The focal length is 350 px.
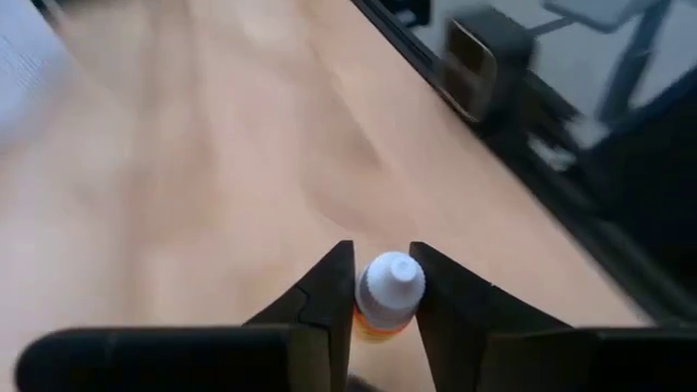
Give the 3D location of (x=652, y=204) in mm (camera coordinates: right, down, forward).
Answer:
(148, 2, 171)

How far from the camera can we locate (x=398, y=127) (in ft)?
0.744

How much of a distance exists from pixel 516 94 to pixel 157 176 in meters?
0.219

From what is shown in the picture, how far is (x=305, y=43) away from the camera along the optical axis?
30.8 cm

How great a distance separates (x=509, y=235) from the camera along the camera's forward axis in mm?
171

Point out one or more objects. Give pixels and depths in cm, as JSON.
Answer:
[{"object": "tiny bottle", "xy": [389, 293], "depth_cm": 8.3}]

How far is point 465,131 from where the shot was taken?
217 millimetres

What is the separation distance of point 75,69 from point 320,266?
15.22 inches

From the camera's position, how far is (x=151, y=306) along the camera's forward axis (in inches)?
6.74

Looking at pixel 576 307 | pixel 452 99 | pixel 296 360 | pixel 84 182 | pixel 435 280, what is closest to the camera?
pixel 296 360

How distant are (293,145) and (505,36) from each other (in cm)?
13.5

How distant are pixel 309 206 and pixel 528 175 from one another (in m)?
0.118

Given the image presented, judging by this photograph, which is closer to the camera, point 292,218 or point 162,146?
point 292,218

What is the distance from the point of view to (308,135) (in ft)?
0.765

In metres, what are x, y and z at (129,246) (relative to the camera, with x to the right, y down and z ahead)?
(-0.124, 0.026, 0.196)

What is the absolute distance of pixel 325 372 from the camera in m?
0.058

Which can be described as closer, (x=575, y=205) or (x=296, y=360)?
(x=296, y=360)

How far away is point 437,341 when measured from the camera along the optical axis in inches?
3.15
